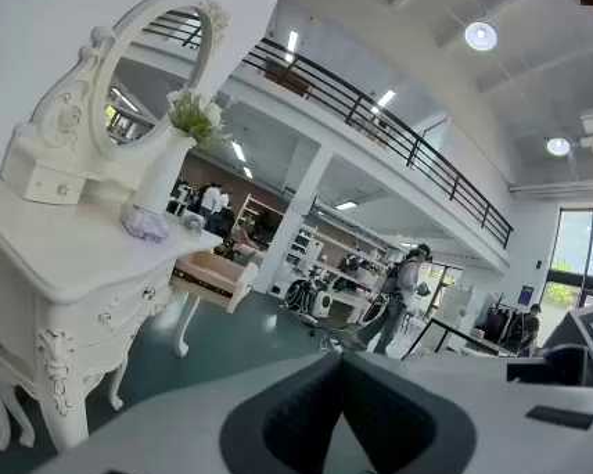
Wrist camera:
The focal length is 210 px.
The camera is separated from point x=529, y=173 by 3.4m.
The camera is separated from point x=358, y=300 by 3.5m.
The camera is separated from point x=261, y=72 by 2.9m.
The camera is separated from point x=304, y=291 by 2.7m.
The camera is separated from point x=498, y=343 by 2.9m.
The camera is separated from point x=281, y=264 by 3.0m.
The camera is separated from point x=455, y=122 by 3.4m.
